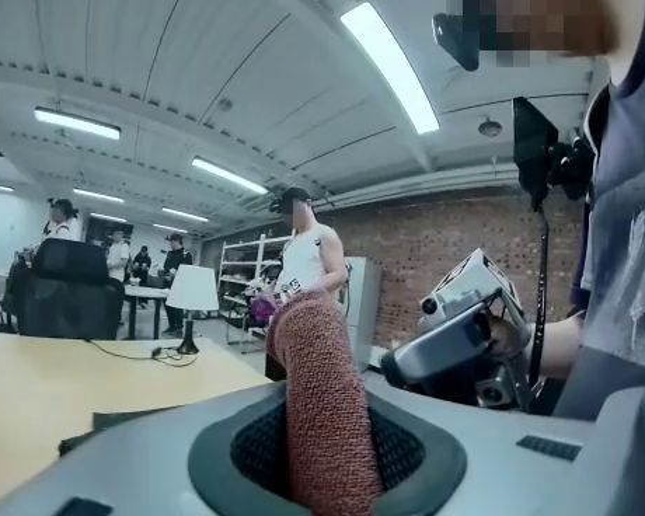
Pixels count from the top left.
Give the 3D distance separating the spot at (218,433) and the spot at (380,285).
roughly 3.03 metres

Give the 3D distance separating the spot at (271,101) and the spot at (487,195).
roughly 2.76 metres

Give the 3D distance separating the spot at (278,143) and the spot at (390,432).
roughly 3.20 metres

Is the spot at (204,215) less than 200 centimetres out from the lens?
no

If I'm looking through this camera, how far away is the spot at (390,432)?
0.06 metres from the camera.

